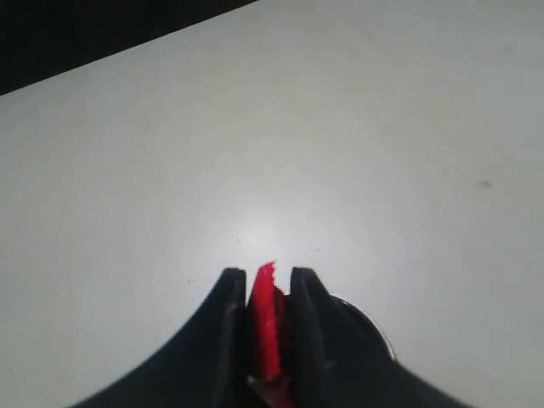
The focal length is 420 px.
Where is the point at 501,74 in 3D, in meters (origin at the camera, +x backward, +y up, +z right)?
(-0.345, 0.091, 0.188)

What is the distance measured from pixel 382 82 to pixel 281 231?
6.94 inches

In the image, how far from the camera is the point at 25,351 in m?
0.278

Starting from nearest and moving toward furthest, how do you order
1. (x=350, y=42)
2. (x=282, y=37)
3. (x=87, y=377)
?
(x=87, y=377), (x=350, y=42), (x=282, y=37)

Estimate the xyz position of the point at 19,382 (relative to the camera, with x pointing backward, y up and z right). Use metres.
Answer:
(-0.263, -0.123, -0.157)

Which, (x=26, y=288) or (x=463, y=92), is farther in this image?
(x=463, y=92)

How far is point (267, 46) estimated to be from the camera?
0.473 meters

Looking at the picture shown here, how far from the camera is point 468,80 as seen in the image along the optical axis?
35.0 centimetres

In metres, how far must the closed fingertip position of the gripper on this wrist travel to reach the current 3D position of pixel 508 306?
0.165

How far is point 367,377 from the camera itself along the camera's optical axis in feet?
0.219

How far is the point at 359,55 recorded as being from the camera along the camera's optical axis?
0.415 m

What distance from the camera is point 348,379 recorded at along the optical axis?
0.066 meters

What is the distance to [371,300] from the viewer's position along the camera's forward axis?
243 mm

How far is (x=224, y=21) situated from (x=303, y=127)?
0.257m

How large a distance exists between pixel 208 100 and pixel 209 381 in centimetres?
38.6

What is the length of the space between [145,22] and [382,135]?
369mm

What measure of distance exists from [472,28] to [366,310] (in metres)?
0.302

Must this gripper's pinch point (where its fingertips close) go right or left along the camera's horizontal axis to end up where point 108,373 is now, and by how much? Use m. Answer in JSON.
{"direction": "left", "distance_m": 0.096}

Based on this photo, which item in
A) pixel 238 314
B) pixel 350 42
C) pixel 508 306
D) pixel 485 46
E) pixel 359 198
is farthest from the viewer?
pixel 350 42

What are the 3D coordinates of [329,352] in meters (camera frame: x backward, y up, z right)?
(-0.075, -0.030, 0.010)

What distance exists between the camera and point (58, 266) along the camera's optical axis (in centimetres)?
32.3

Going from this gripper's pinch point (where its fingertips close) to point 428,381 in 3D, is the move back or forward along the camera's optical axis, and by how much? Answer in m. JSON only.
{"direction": "forward", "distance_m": 0.088}

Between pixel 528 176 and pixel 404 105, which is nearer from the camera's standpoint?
pixel 528 176

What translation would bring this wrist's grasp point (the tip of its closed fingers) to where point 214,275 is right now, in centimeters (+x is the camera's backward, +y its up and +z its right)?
(-16.2, -2.8, -3.7)

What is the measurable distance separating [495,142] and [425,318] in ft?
0.477

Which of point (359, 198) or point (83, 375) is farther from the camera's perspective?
point (359, 198)

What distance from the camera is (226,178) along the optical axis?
1.128ft
